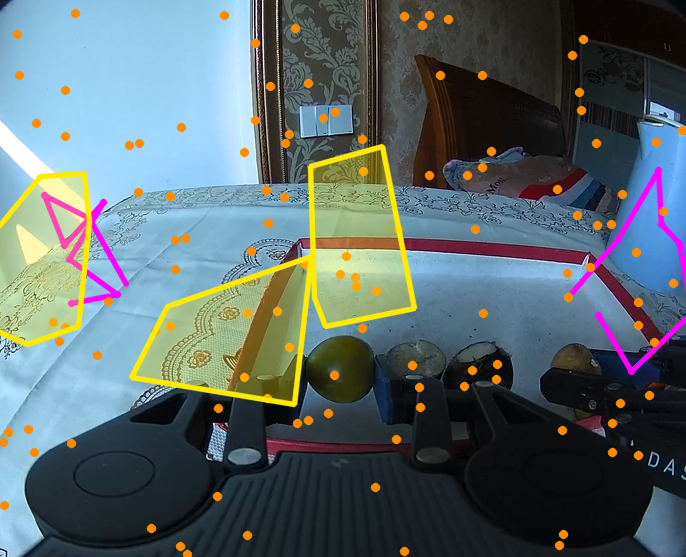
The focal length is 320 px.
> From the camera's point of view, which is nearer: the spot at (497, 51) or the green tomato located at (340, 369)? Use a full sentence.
From the camera's viewpoint, the closer of the spot at (497, 51) and the green tomato located at (340, 369) is the green tomato located at (340, 369).
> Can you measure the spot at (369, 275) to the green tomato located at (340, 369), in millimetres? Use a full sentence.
distance from the spot at (369, 275) to the green tomato located at (340, 369) is roughly 168 millimeters
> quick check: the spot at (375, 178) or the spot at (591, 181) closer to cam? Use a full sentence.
Of the two, the spot at (375, 178) and the spot at (591, 181), the one nearest the camera is the spot at (375, 178).
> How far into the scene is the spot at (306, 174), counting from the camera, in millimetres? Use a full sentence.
The spot at (306, 174) sits 873 millimeters from the camera.
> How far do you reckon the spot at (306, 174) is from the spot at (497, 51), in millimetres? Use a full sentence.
As the crow flies, the spot at (306, 174) to the spot at (497, 51) is 1346 millimeters.
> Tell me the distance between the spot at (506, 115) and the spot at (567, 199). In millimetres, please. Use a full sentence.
The straight-line distance between the spot at (506, 115) and the spot at (567, 199) is 537 millimeters.
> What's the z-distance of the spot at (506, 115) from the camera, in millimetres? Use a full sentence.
The estimated depth of the spot at (506, 115) from the camera is 1282 millimeters.
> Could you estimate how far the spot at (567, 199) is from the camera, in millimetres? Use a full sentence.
From the lens, the spot at (567, 199) is about 1087 millimeters away.
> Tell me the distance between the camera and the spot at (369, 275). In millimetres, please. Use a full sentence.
The camera depth at the spot at (369, 275) is 295 millimeters.
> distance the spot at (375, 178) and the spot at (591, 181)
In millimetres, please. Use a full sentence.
As the crow flies, the spot at (375, 178) to the spot at (591, 181) is 1425 millimeters.
